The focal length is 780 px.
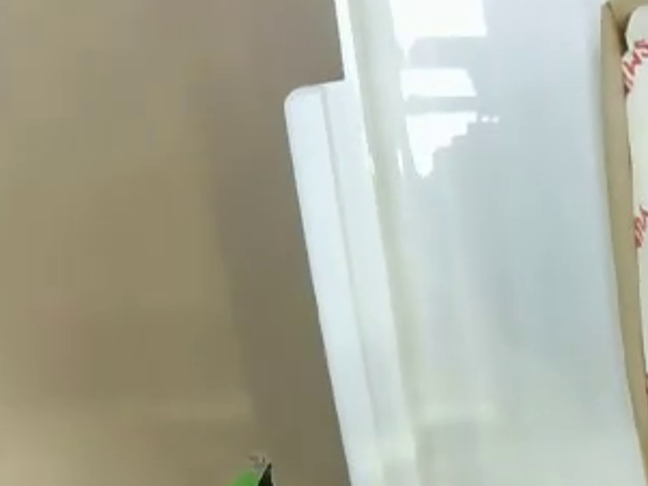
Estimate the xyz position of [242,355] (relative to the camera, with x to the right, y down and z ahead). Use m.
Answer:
(-0.026, 0.034, 0.239)

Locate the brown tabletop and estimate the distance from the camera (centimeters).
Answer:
[29,170], 23.9 centimeters

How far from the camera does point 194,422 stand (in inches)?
9.76

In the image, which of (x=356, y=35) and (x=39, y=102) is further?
(x=39, y=102)

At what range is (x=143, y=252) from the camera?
23.7cm

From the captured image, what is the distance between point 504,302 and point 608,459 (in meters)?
0.058

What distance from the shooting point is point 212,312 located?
237 mm

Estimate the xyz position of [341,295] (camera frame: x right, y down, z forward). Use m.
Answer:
(0.004, 0.013, 0.200)

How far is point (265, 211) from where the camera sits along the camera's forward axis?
22.6cm

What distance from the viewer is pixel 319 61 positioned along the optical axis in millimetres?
213

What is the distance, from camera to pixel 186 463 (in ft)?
0.829

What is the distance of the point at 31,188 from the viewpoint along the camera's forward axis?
24.1 centimetres

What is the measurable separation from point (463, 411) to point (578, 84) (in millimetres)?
96

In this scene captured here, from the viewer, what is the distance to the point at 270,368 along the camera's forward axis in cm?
23.8

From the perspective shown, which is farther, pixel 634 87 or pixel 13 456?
pixel 13 456

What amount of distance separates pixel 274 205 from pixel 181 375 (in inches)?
2.52

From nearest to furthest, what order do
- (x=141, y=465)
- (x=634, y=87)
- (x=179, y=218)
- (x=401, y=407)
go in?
1. (x=634, y=87)
2. (x=401, y=407)
3. (x=179, y=218)
4. (x=141, y=465)

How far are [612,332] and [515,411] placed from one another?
0.036m
